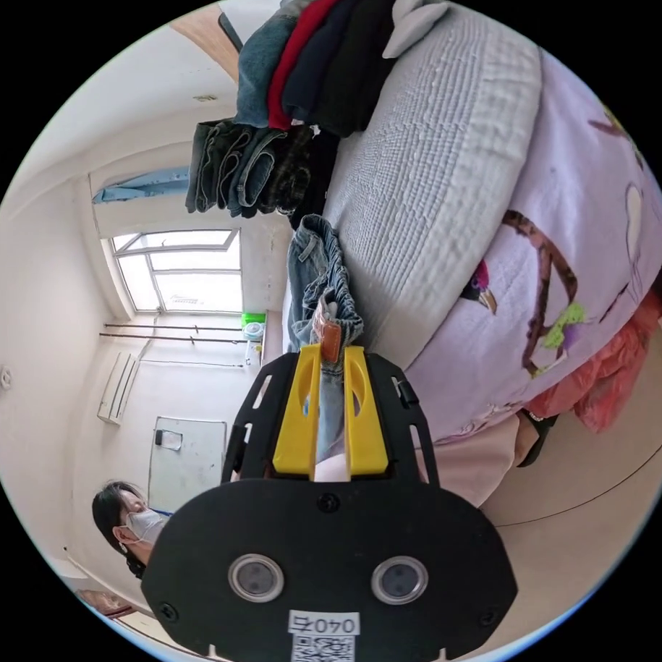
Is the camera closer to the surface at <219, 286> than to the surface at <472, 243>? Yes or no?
no
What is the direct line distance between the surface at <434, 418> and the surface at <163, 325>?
3.73 m
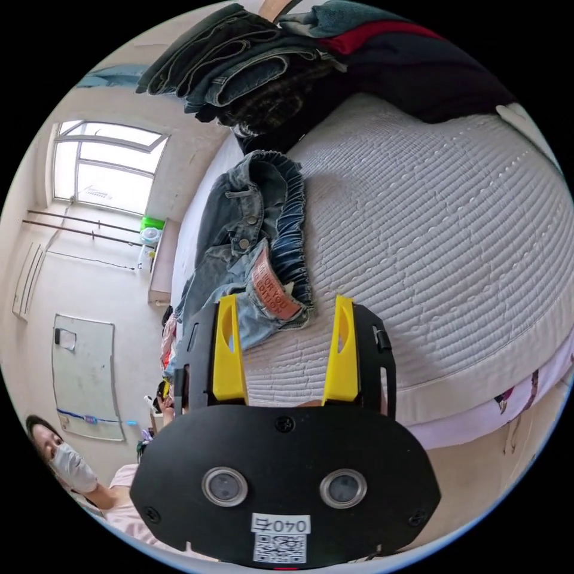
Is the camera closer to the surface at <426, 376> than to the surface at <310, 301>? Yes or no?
yes
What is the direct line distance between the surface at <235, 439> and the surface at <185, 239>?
1.79 m
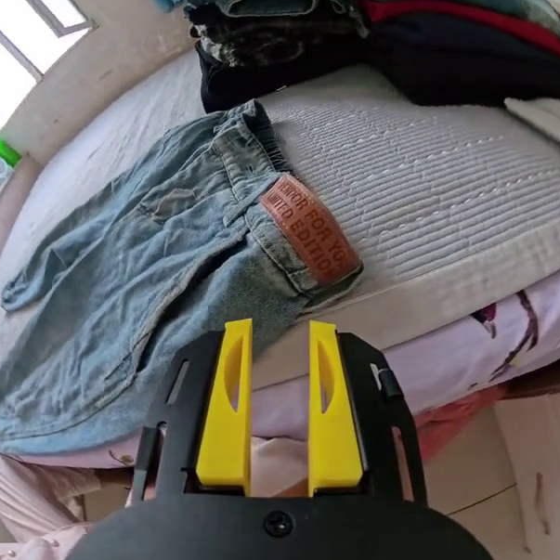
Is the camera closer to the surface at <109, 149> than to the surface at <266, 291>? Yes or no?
no
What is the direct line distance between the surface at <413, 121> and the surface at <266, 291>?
0.31 m
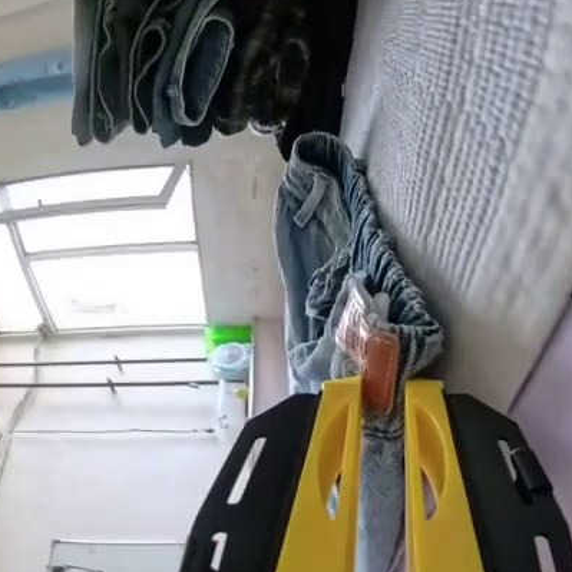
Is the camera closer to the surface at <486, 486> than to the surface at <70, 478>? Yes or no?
yes
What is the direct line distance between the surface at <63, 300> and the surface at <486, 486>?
3.62 m
